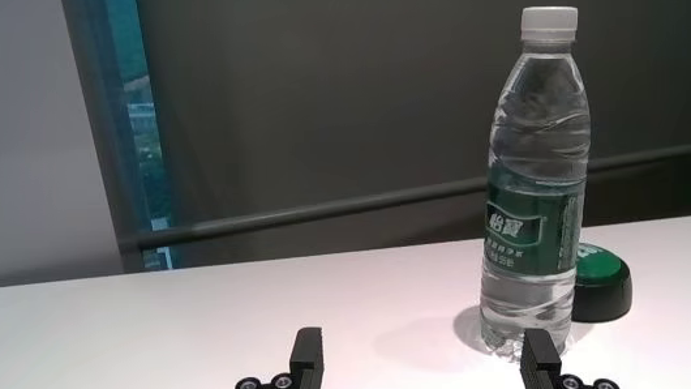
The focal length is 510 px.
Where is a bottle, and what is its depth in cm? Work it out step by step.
Location: (540, 136)
Endpoints: (488, 178), (584, 186)
Size in pixels = √((584 − 488)² + (186 − 178)²) = 96 px
Actual size ≈ 5.5 cm
Depth = focal length × actual size / size in pixels = 510 × 5.5 / 96 = 29.2 cm
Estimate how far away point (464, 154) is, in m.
1.026
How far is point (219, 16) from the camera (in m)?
0.802
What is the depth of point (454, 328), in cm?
39.0
